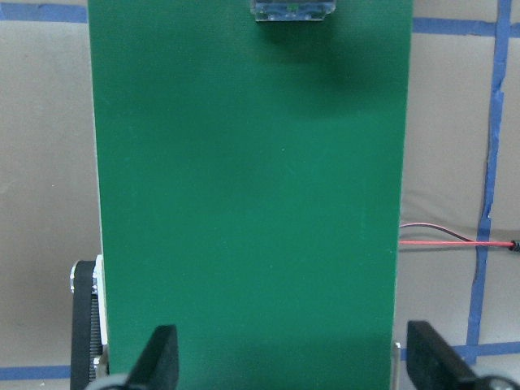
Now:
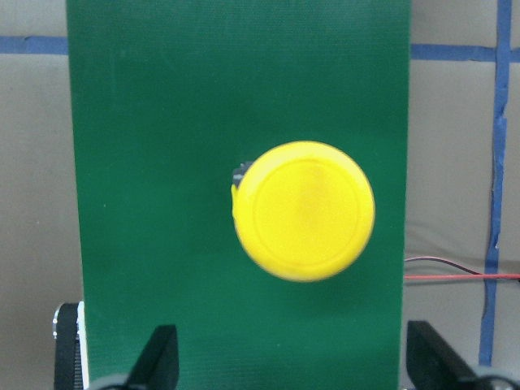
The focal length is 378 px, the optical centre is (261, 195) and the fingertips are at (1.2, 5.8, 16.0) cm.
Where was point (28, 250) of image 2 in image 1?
[43, 212]
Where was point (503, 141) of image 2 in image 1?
[499, 115]
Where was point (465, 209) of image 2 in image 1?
[460, 179]
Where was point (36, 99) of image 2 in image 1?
[49, 66]
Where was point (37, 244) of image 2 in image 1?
[52, 206]
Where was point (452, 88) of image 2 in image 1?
[452, 61]
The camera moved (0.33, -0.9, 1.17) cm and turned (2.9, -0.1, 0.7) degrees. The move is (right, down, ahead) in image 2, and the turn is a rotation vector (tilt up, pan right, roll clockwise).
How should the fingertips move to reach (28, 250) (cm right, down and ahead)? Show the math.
In image 1: (43, 212)
Lens distortion: small
Corrected for the turn = (43, 212) rotated by (-2.9, 0.1, -0.7) degrees = (43, 234)
Parallax in y = 234 − 250 = -16 px
Pixels from centre = 234 − 195 = 39 px
Depth = (focal length × move down − pixels from centre × move ahead) ÷ parallax = (378 × (-0.9) − 39 × 1.17) ÷ (-16) = (-340.2 − 45.63) ÷ (-16) = -385.83 ÷ (-16) = 24.1 cm
Right of the camera = (x − centre x) × depth ÷ focal length = (28 − 261) × 24.1 ÷ 378 = -14.9 cm
Down from the camera = (y − centre y) × depth ÷ focal length = (250 − 195) × 24.1 ÷ 378 = 3.5 cm
From the fingertips = (right, down, depth) − fingertips = (-14.9, 3.5, 24.1) − (1.2, 5.8, 16.0) = (-16.1, -2.3, 8.1) cm
Between the fingers? no
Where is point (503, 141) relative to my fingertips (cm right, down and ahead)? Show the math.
In image 1: (499, 115)
Lens distortion: small
Corrected for the turn = (499, 115) rotated by (-2.9, 0.1, -0.7) degrees = (497, 132)
Parallax in y = 132 − 141 = -9 px, too small to triangulate
Estimated depth ≈ 25.5 cm
Right of the camera = (x − centre x) × depth ÷ focal length = (503 − 261) × 25.5 ÷ 378 = 16.3 cm
Down from the camera = (y − centre y) × depth ÷ focal length = (141 − 195) × 25.5 ÷ 378 = -3.6 cm
From the fingertips = (right, down, depth) − fingertips = (16.3, -3.6, 25.5) − (1.2, 5.8, 16.0) = (15.1, -9.4, 9.5) cm
Between the fingers? no
